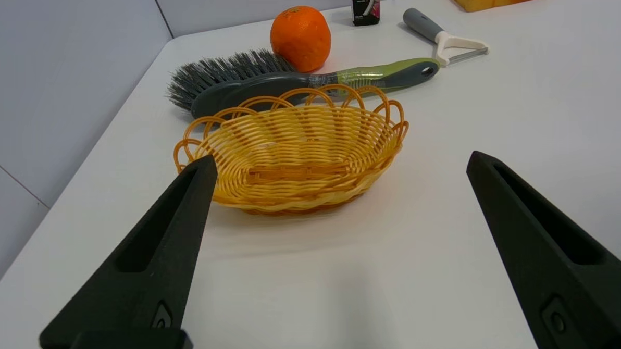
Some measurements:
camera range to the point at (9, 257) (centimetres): 30.6
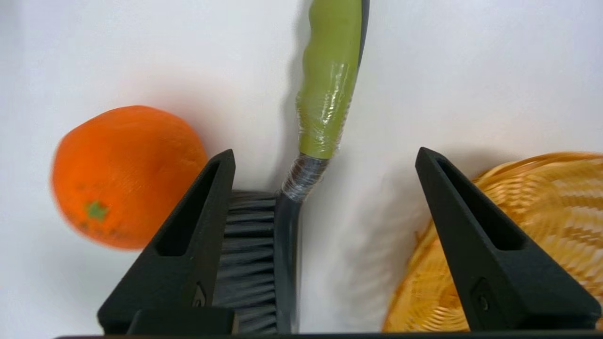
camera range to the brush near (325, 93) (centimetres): 15.7
